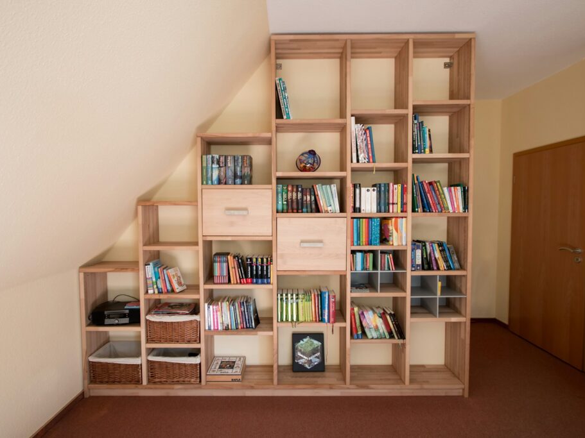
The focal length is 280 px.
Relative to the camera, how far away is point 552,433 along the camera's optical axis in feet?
5.90

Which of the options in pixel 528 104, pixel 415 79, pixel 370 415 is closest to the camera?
pixel 370 415

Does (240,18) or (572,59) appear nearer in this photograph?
(240,18)

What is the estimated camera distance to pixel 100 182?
161 centimetres

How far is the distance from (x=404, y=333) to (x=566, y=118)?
2458mm

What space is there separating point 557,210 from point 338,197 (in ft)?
7.15

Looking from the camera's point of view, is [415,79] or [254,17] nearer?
[254,17]

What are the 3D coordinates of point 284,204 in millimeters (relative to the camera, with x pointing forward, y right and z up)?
(2102, -59, 111)

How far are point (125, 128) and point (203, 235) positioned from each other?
0.88 m

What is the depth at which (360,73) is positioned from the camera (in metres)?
2.32

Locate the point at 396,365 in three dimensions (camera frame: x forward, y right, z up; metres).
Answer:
(2.33, 0.86, -1.22)

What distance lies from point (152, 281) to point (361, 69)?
2.37 metres

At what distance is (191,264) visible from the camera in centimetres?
240

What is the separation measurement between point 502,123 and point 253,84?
9.52 feet

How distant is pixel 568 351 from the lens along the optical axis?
8.30 feet

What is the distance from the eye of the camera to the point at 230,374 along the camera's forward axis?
2159 mm

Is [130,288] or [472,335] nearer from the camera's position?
[130,288]

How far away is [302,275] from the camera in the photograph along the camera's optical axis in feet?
7.75

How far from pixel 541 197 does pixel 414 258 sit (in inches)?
69.7

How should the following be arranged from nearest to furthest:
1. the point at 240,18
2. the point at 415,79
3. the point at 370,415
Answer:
the point at 240,18
the point at 370,415
the point at 415,79

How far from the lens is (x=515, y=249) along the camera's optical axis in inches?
122

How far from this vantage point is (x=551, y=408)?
2008mm

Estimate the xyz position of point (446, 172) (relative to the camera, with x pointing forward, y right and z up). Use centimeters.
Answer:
(237, 130, 39)
